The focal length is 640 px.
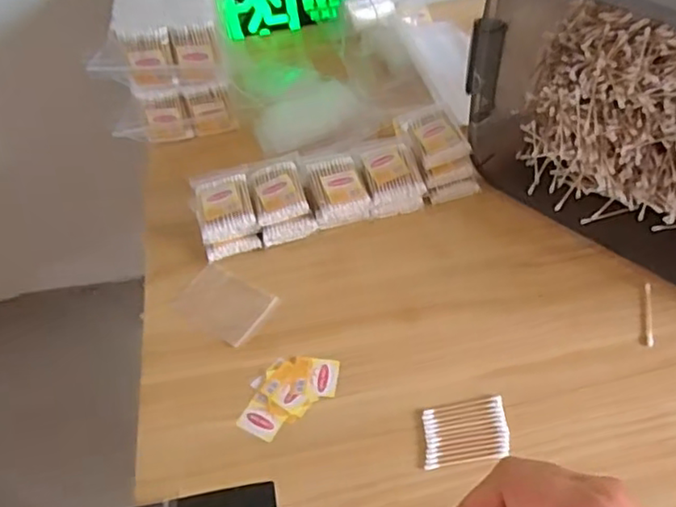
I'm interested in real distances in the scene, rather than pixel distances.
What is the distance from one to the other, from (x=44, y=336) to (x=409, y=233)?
1.033 meters

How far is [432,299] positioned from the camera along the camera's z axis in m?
0.630

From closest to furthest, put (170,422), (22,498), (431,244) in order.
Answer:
(170,422), (431,244), (22,498)

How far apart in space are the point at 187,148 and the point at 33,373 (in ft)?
2.667

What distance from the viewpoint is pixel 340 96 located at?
0.792m

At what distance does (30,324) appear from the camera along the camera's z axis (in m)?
1.396

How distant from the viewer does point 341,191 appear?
26.84 inches

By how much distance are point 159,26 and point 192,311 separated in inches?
13.25

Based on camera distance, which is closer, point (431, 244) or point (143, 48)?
point (431, 244)

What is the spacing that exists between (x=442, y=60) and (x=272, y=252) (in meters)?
0.359

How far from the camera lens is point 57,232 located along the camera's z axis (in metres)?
1.887

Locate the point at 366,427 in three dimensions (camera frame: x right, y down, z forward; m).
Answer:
(0.026, 0.158, 0.574)

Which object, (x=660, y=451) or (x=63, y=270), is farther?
(x=63, y=270)

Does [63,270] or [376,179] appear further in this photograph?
[63,270]

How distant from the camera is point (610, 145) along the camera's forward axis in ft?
2.141

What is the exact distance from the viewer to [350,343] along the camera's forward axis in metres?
0.626

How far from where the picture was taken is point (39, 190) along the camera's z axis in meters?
1.838

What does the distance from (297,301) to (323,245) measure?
0.072 m

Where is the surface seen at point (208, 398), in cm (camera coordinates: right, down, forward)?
(-12.1, 13.7, 60.8)

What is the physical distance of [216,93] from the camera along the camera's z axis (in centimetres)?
79.2

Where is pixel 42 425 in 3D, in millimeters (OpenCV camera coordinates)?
(-624, 366, 1391)

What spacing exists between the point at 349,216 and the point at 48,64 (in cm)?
143.8

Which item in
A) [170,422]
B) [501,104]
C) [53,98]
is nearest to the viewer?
[170,422]
